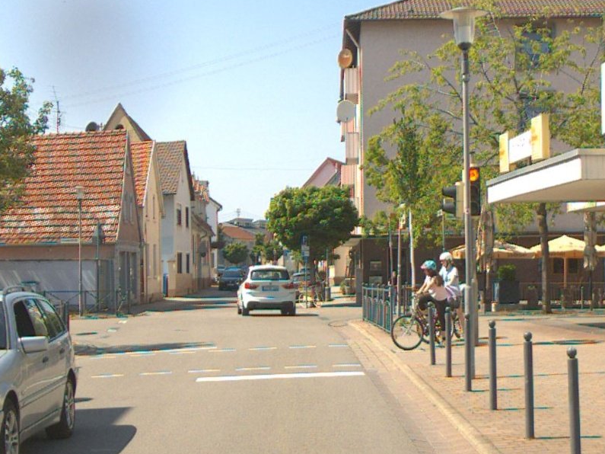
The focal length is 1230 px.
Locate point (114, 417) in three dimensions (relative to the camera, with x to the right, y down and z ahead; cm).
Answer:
(-206, 199, 1338)

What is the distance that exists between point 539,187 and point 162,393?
10.2 m

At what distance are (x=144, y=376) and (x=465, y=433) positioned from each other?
7878 millimetres

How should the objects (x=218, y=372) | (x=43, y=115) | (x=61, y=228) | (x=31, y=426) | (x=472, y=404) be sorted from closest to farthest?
(x=31, y=426) → (x=472, y=404) → (x=218, y=372) → (x=43, y=115) → (x=61, y=228)

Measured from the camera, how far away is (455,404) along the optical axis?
13.3 m

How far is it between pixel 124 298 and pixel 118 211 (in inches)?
163

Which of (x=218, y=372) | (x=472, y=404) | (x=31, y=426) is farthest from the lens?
(x=218, y=372)

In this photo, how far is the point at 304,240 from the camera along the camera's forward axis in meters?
52.6

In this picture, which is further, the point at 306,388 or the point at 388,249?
the point at 388,249

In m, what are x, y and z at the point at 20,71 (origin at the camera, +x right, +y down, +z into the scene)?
(-6.39, -3.34, 28.03)

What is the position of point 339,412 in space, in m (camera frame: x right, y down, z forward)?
(0.40, 1.90, 13.18)

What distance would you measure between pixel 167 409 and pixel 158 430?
196 centimetres

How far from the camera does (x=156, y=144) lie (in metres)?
63.2

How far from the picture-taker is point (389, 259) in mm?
59109

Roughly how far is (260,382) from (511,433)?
6.31 metres

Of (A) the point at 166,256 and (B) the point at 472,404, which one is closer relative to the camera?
(B) the point at 472,404

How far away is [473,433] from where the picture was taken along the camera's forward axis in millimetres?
11280

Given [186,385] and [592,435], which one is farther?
[186,385]

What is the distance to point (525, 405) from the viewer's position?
12856mm

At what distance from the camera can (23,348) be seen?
10214mm

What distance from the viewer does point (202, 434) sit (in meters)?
11.8

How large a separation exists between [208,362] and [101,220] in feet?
111

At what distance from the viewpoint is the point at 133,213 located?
189 feet
